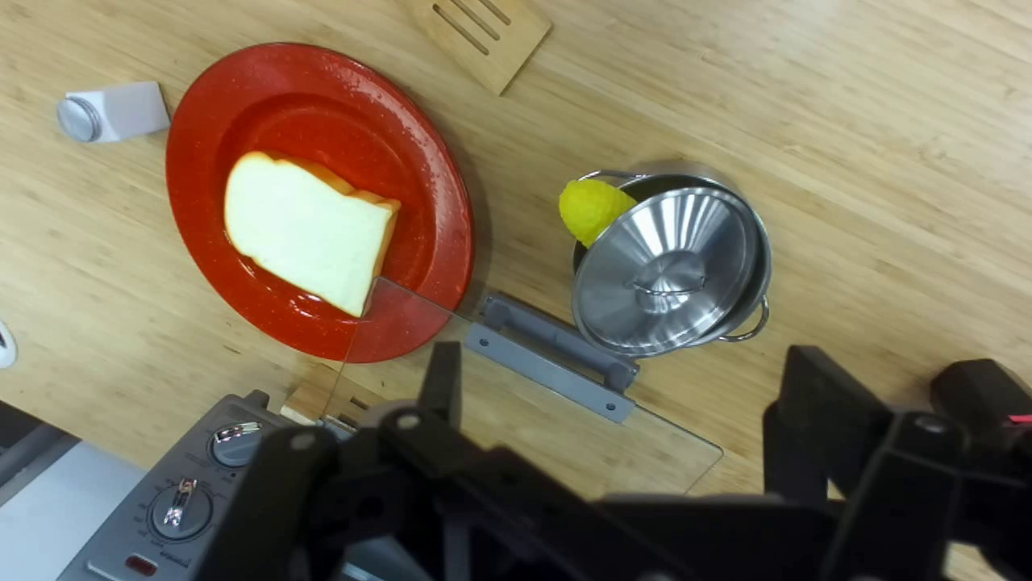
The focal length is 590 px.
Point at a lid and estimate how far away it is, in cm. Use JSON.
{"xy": [621, 294], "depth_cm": 35.9}
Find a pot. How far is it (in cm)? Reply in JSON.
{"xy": [763, 249], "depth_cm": 36.1}
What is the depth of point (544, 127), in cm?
41.0
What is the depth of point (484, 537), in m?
0.094
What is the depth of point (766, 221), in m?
0.407
